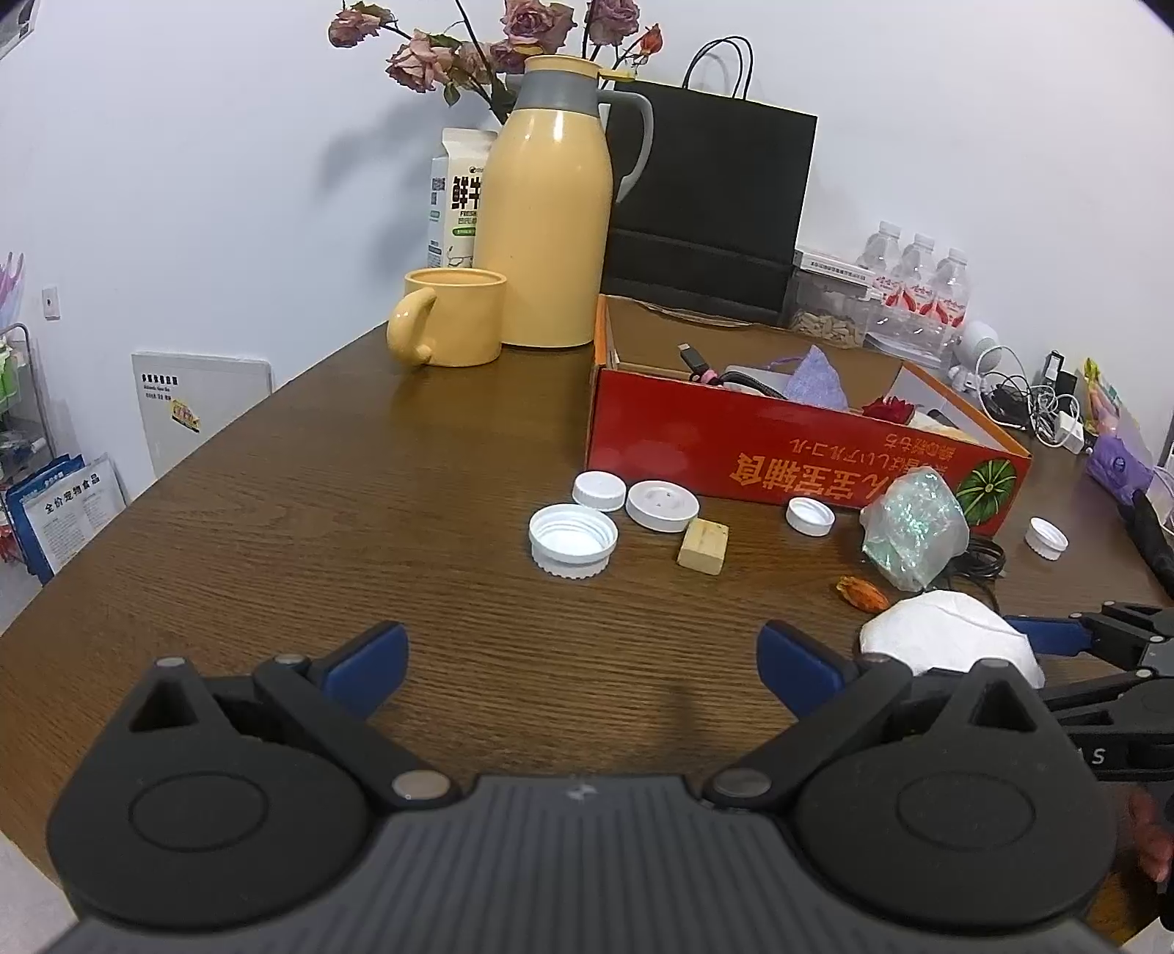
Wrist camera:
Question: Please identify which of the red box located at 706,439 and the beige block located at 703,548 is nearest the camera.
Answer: beige block

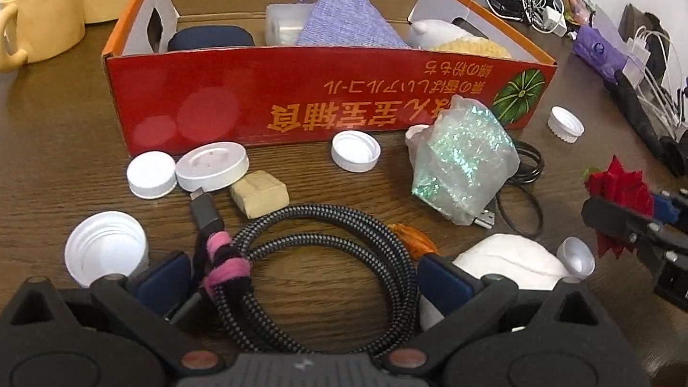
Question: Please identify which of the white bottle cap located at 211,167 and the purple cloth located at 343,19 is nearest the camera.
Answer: white bottle cap

